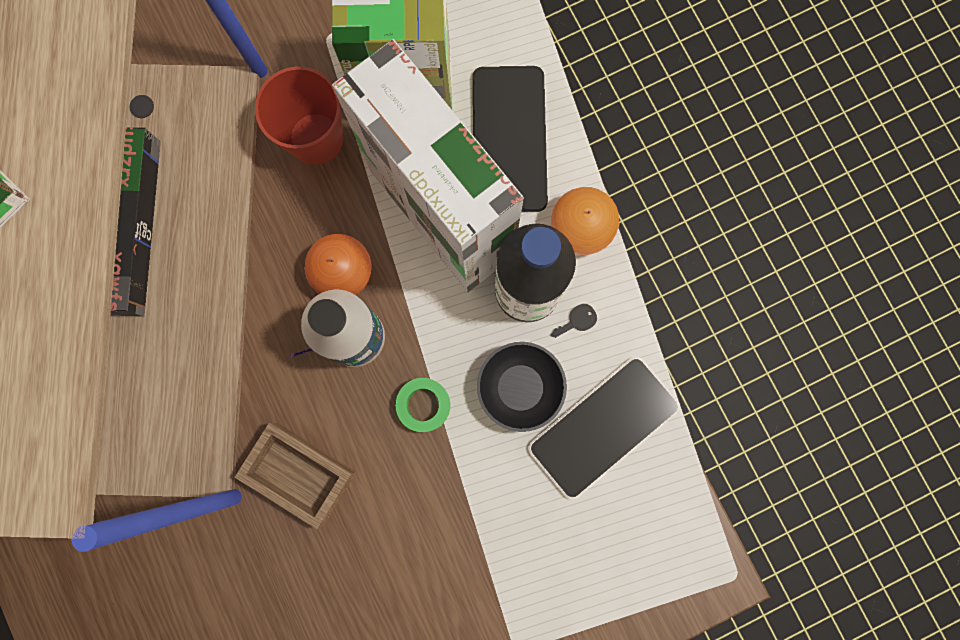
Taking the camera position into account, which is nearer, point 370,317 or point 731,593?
point 370,317

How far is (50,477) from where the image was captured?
51.6cm

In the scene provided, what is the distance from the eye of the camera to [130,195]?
0.804 metres

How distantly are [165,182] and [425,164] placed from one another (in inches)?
14.01

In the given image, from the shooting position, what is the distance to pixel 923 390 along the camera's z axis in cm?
142.6

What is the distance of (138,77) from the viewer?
0.862 metres

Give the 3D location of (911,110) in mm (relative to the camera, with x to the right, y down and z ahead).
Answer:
(775, -376, 1490)

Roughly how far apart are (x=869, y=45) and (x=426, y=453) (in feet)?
3.942

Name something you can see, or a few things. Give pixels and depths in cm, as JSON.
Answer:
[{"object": "key", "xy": [578, 320], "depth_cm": 83.3}]

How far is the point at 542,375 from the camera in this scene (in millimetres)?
824

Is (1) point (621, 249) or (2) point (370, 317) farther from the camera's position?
(1) point (621, 249)

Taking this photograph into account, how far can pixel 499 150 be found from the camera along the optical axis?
0.851 meters

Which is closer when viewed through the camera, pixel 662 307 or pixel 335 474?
pixel 335 474

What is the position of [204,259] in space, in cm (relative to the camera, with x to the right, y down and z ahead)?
(-27.8, -6.1, 83.7)

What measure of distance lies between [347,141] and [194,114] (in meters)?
0.159

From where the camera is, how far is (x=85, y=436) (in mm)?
520

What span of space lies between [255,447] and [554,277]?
13.19 inches

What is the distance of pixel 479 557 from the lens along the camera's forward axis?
0.808 metres
